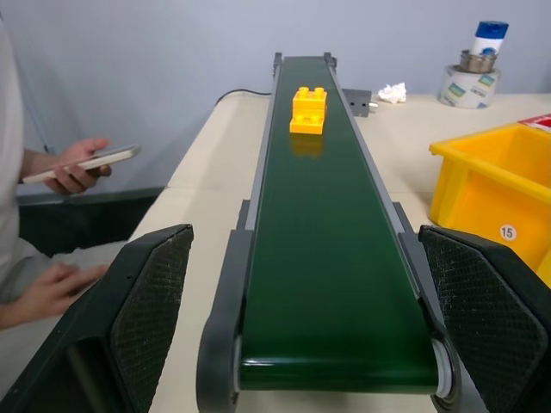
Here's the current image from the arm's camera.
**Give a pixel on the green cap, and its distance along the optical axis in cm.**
green cap not found

**what's the real distance pixel (478, 188) to pixel (27, 168)
No need to be exact.**
70 centimetres

**Give the pixel coordinates of the tape roll.**
(465, 85)

**Where along the depth axis is pixel (426, 355), counting from the camera? No need to be exact.**
12 centimetres

**Where in the image do you see the conveyor, and how far from the camera (in cm)?**
(331, 283), 15 centimetres

**Give a pixel on the phone, and its distance along the optical axis in cm.**
(82, 163), 60 centimetres

